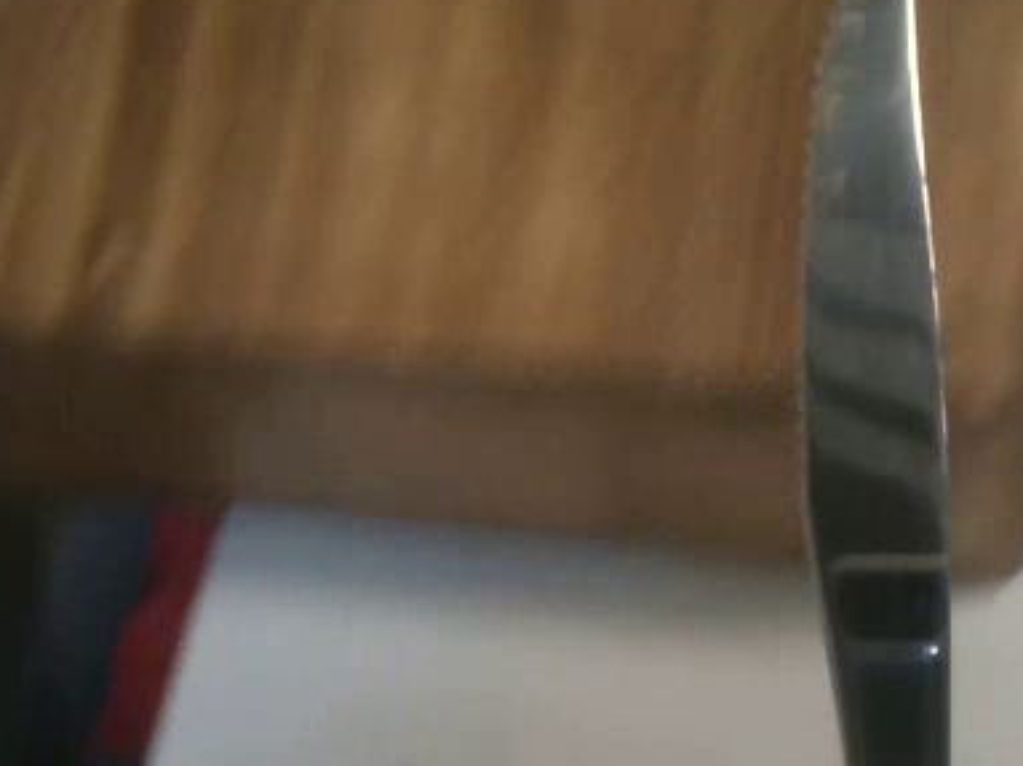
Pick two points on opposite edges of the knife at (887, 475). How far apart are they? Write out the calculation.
True span ≈ 1.4 cm
Endpoints: (808, 481), (950, 472)
Span in pixels = √((950 − 808)² + (481 − 472)²) = 142 px
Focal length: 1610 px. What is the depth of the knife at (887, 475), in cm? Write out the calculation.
Depth = focal length × true span ÷ span in pixels = 1610 × 1.4 ÷ 142 = 15.9 cm
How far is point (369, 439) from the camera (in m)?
0.404
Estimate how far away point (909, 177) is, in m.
0.150
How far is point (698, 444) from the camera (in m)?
0.377
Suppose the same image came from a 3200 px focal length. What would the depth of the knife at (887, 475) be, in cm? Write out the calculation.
Depth = focal length × true span ÷ span in pixels = 3200 × 1.4 ÷ 142 = 31.5 cm
